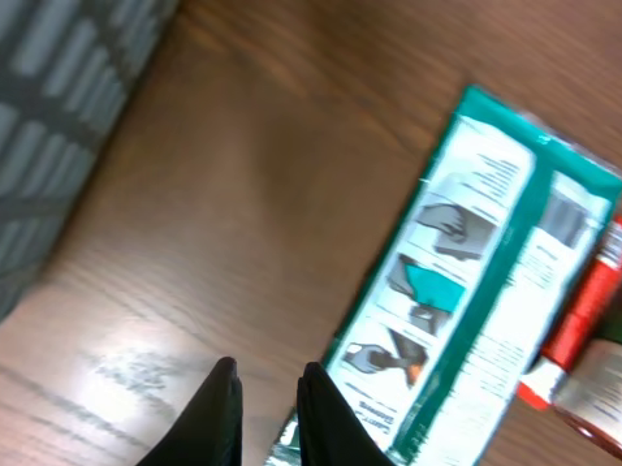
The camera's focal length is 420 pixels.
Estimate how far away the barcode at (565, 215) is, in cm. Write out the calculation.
Actual size ≈ 2.9 cm
Edges: (553, 237), (573, 202)
Size in the image = √((573 - 553)² + (237 - 202)²) = 40 px
Depth = focal length · actual size / size in the image = 420 · 2.9 / 40 = 30.4 cm
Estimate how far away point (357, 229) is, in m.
0.296
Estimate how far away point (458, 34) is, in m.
0.302
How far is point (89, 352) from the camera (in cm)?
27.6
